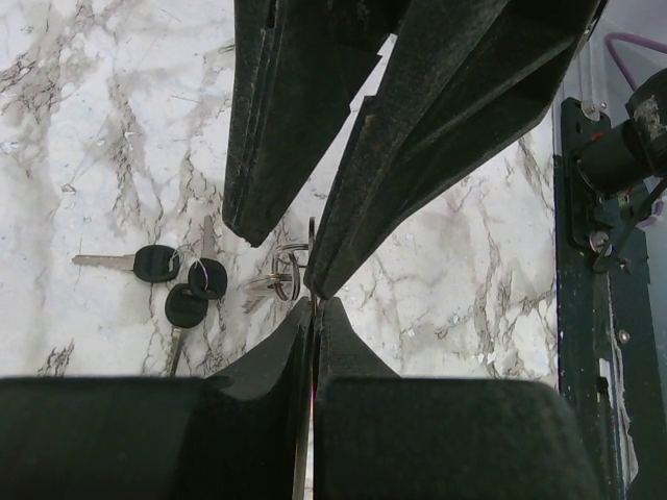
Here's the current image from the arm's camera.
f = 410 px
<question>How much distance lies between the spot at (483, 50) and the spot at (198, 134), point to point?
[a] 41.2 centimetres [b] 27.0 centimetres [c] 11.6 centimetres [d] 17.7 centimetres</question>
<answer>[b] 27.0 centimetres</answer>
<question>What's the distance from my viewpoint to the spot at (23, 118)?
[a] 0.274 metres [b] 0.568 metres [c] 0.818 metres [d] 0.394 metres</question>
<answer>[a] 0.274 metres</answer>
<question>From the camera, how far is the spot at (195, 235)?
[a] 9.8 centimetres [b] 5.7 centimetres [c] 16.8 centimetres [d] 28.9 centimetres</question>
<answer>[d] 28.9 centimetres</answer>
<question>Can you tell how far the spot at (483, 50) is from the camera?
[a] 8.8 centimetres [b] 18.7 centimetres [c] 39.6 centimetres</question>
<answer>[a] 8.8 centimetres</answer>
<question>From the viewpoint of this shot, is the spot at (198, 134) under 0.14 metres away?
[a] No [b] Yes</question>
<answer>[a] No</answer>
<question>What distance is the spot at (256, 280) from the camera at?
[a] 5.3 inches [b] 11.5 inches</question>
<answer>[b] 11.5 inches</answer>
